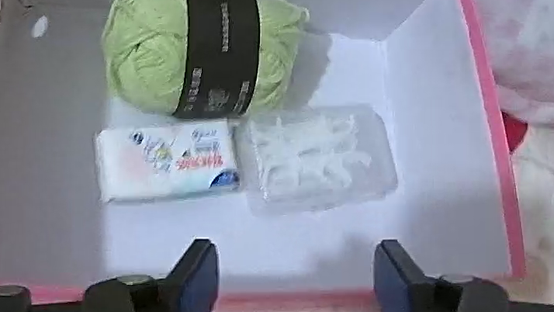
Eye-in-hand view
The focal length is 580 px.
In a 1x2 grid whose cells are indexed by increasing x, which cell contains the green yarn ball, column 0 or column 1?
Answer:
Column 0.
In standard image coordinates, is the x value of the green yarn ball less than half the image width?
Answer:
Yes.
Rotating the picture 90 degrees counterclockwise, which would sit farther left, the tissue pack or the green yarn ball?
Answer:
The green yarn ball.
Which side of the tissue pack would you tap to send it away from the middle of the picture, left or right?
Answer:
Right.
